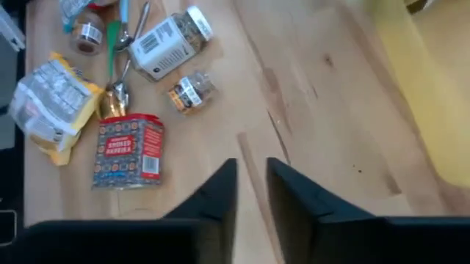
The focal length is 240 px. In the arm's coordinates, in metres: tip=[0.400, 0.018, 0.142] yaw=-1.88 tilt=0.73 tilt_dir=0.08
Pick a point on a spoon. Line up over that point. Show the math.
Spoon: pixel (115, 99)
Going straight down, the gripper lands at: (291, 191)
Gap right in the image ≈ -0.221 m
Gap up in the image ≈ 0.123 m
Image right, in the arm's axes = (cos(yaw), sin(yaw)) = (cos(-1.88), sin(-1.88)) = (-0.304, -0.953)
Image up, in the arm's axes = (-sin(yaw), cos(yaw)) = (0.953, -0.304)
Move = gap right × image right + gap up × image up = -0.221 × (-0.304, -0.953) + 0.123 × (0.953, -0.304) = (0.184, 0.173) m
Target = tip + move = (0.400, 0.018) + (0.184, 0.173) = (0.584, 0.191) m
Length of the move = √(0.184² + 0.173²) = 0.253 m
Already lined up (within 0.02 m)? 0.253 ≥ 0.02, so no
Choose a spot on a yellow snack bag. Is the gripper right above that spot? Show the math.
Yellow snack bag: pixel (51, 108)
Going straight down, the gripper lands at: (291, 191)
Gap right in the image ≈ -0.296 m
Gap up in the image ≈ 0.106 m
Image right, in the arm's axes = (cos(yaw), sin(yaw)) = (cos(-1.88), sin(-1.88)) = (-0.304, -0.953)
Image up, in the arm's axes = (-sin(yaw), cos(yaw)) = (0.953, -0.304)
Move = gap right × image right + gap up × image up = -0.296 × (-0.304, -0.953) + 0.106 × (0.953, -0.304) = (0.191, 0.250) m
Target = tip + move = (0.400, 0.018) + (0.191, 0.250) = (0.591, 0.268) m
Length of the move = √(0.191² + 0.250²) = 0.315 m
Lined up (within 0.02 m)? 0.315 ≥ 0.02, so no
